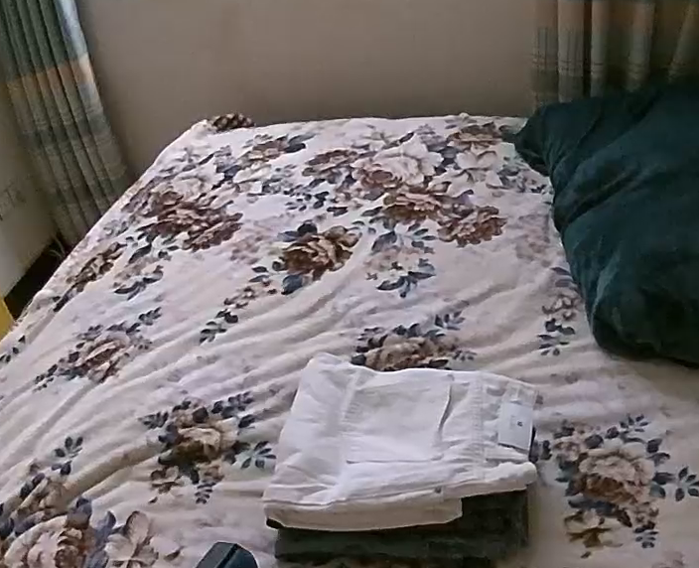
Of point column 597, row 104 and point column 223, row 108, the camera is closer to point column 597, row 104.
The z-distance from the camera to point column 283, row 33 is 1.99 metres.
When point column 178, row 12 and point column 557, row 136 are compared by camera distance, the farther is point column 178, row 12.
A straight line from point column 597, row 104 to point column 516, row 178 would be 0.27 metres long.
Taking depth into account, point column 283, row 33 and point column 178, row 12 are 0.44 metres apart.
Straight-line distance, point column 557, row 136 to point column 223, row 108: 1.35 metres.
